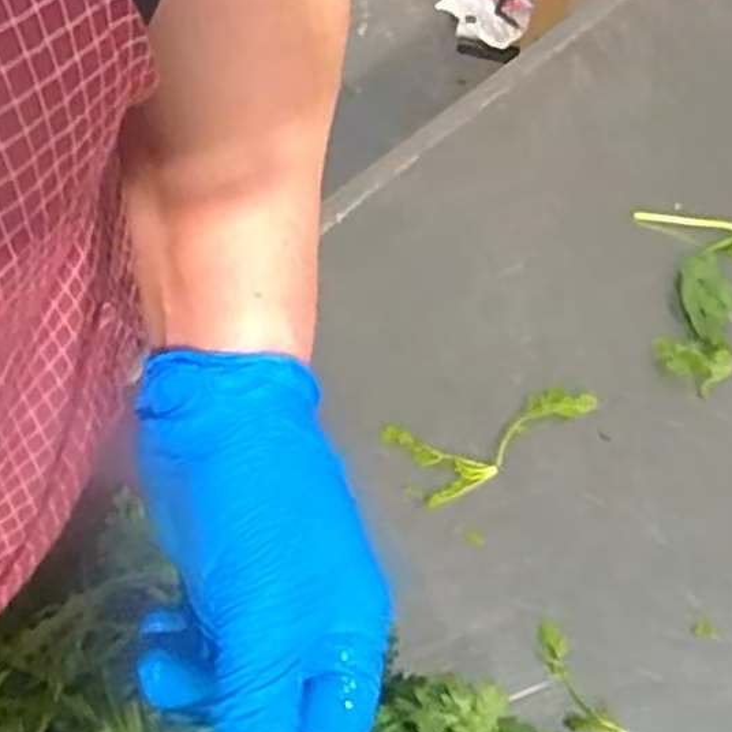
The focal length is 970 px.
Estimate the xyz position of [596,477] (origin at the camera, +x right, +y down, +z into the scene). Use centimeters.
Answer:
(11.9, 5.6, 53.5)

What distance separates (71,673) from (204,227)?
8.77 inches

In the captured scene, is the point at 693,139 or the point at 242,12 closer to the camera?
the point at 242,12

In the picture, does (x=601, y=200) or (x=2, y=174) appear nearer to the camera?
(x=2, y=174)

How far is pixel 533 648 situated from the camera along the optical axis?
48.4cm

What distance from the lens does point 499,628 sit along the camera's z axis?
19.12 inches

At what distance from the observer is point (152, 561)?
0.464 meters

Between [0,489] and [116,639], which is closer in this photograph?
[0,489]

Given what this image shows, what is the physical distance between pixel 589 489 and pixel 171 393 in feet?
0.960

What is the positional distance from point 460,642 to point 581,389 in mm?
157

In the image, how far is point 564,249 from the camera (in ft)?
2.006

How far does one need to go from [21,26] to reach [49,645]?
0.323 metres

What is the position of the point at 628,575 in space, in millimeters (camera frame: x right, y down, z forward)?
(127, 101, 509)

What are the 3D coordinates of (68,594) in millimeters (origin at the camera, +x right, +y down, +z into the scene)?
(-135, 102, 440)

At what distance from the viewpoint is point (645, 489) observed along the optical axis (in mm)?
534

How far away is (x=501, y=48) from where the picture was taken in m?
1.913

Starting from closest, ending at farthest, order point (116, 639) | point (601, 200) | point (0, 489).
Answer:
point (0, 489) → point (116, 639) → point (601, 200)

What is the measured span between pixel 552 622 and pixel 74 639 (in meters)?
0.224

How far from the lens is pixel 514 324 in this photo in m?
0.577

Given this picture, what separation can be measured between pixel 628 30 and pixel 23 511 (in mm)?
610

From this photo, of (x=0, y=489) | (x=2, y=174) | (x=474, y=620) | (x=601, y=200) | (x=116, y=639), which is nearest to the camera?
(x=2, y=174)

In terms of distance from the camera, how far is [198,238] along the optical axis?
1.010 feet

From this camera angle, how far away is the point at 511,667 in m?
0.478
